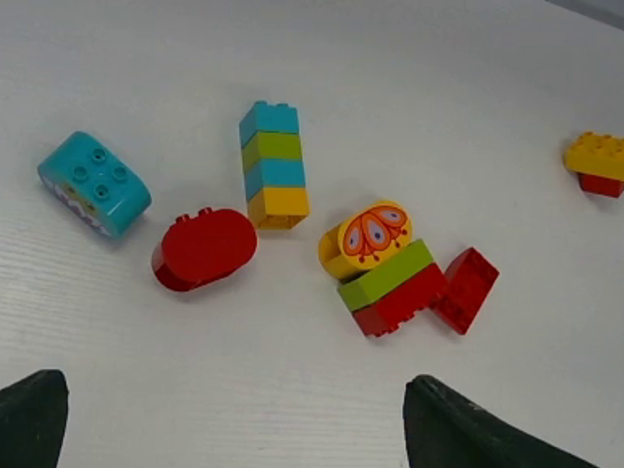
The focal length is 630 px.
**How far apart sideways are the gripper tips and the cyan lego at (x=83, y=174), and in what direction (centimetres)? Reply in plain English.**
I need to move sideways to line up with the cyan lego at (x=83, y=174), and the move is 9.3 centimetres to the left.

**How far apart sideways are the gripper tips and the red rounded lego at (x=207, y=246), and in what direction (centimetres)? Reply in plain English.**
I need to move sideways to line up with the red rounded lego at (x=207, y=246), and the move is 2.3 centimetres to the left.

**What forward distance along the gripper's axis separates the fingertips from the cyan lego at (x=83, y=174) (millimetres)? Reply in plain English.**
The axial distance from the jaws to the cyan lego at (x=83, y=174) is 209 millimetres.

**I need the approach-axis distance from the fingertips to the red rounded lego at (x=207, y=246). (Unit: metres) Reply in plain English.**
To be level with the red rounded lego at (x=207, y=246), the gripper must still advance 0.195 metres.

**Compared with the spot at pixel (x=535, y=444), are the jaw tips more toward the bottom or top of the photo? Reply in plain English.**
The jaw tips are closer to the top edge than the spot at pixel (x=535, y=444).

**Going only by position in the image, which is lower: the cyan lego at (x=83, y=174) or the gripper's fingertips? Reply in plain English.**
In the image, the gripper's fingertips appear lower than the cyan lego at (x=83, y=174).

